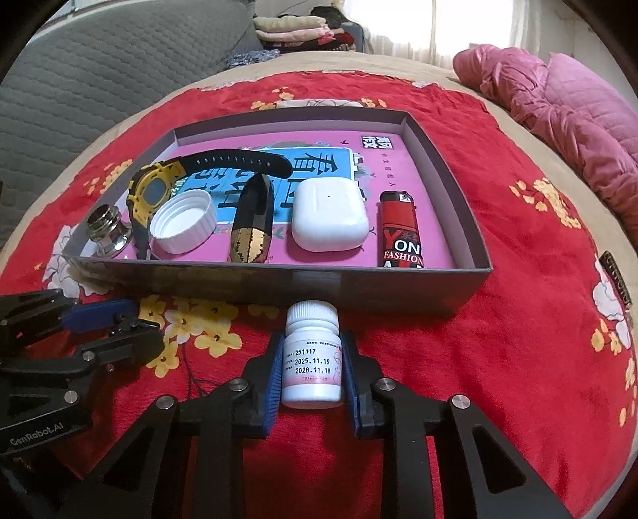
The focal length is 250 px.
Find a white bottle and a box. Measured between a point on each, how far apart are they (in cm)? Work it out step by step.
White bottle: pixel (312, 355), depth ≈ 9.4 cm
Box: pixel (398, 291), depth ≈ 10.6 cm
Difference across the image ≈ 4.6 cm
Depth difference = 10.6 - 9.4 = 1.2 cm
Total distance = √(difference across the image² + depth difference²) = √(4.6² + 1.2²) = 4.8 cm
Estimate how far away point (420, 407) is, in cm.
6.6
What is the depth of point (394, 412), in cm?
6.5
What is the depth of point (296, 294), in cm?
11.7
